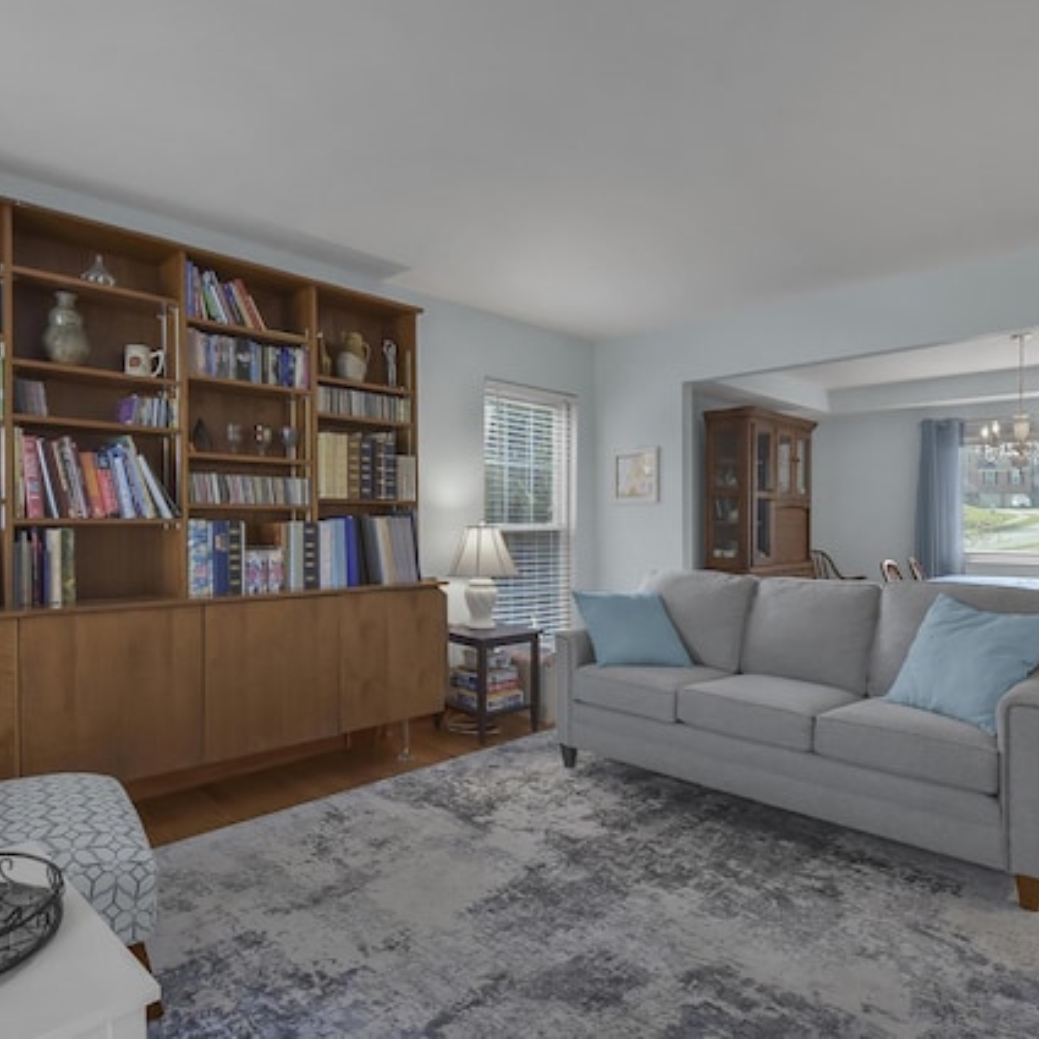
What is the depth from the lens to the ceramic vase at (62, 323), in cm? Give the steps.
Opposite edges: (56, 291), (71, 365)
Physical size across the view ≈ 29.5 cm
Apparent size = sqrt((71 - 56)^2 + (365 - 291)^2) = 76 px
Focal length ≈ 760 px
Depth = focal length * physical size / apparent size = 760 * 29.5 / 76 = 295.0 cm
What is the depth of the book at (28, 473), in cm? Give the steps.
Opposite edges: (26, 433), (32, 519)
Physical size across the view ≈ 32.0 cm
Apparent size = sqrt((32 - 26)^2 + (519 - 433)^2) = 86 px
Depth = focal length * physical size / apparent size = 760 * 32.0 / 86 = 282.8 cm
